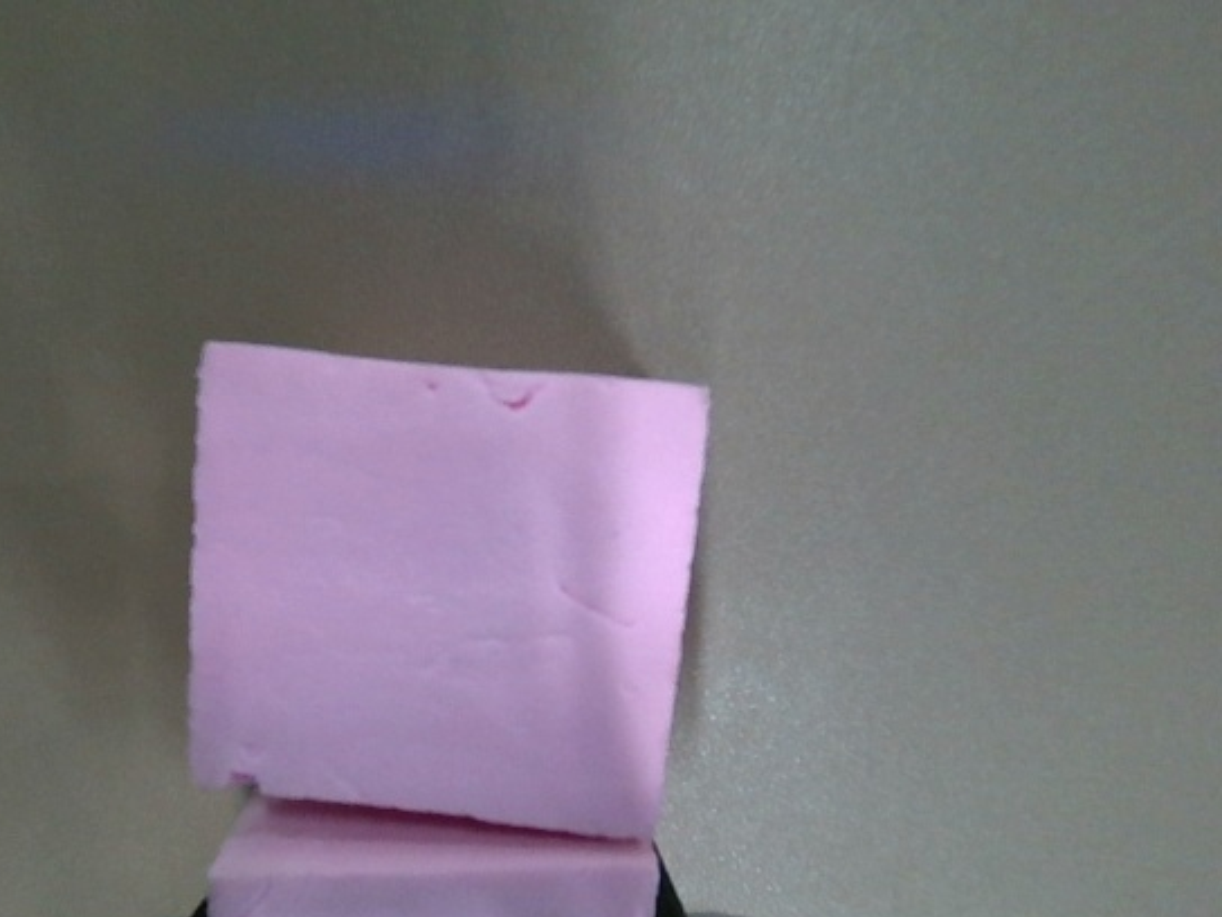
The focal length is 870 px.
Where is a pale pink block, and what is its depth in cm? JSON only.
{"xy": [445, 551], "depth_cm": 11.0}
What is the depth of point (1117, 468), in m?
0.163
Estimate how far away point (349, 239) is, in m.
0.161
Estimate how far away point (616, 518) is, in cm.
10.8
